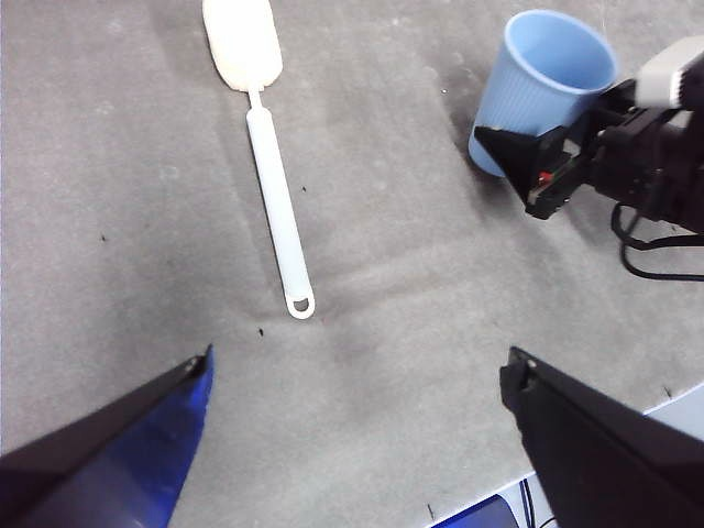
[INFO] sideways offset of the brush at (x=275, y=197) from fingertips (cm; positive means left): 6
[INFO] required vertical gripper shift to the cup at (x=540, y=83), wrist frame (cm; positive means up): 7
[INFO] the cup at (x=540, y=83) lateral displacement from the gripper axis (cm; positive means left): -12
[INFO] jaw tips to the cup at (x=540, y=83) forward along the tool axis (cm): 25
